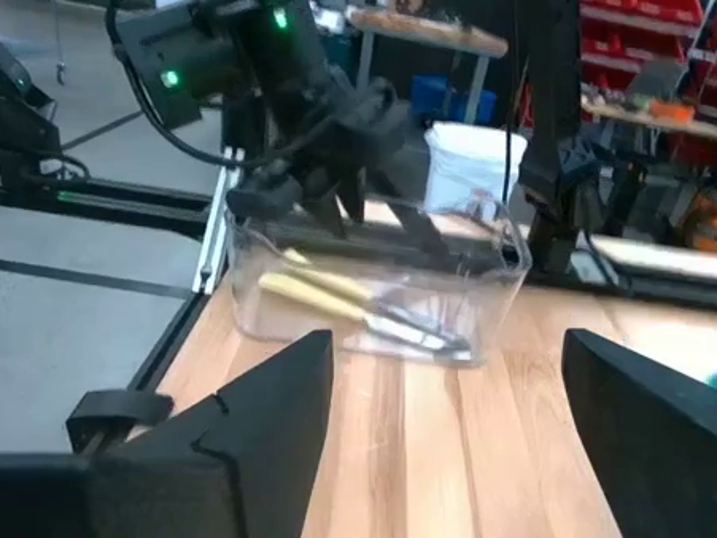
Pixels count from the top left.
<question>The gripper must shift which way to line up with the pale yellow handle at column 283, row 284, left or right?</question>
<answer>left</answer>
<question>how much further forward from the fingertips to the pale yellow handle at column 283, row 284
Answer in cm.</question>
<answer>30.8 centimetres</answer>
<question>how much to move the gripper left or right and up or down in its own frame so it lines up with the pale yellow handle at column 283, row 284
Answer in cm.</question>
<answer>10.9 centimetres to the left, then 11.8 centimetres down</answer>
